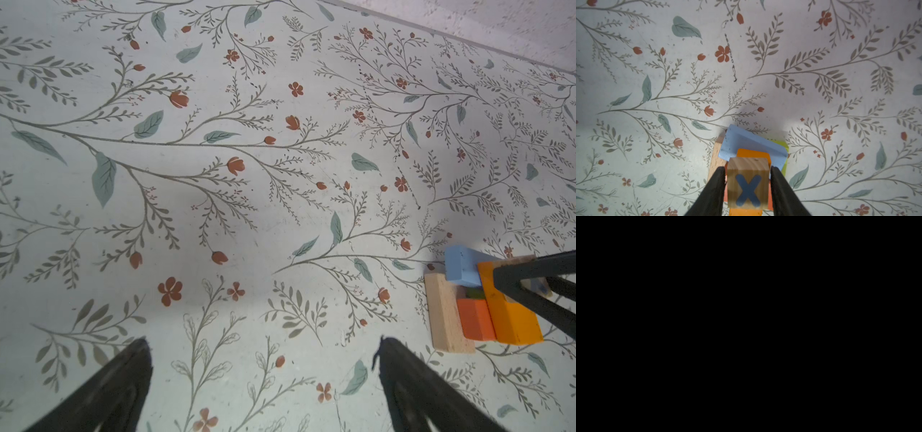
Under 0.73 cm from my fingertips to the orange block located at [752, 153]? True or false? False.
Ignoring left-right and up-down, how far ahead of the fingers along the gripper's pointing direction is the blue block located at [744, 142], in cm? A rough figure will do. 2 cm.
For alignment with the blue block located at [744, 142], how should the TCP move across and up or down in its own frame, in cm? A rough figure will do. Left 0 cm, up 1 cm.
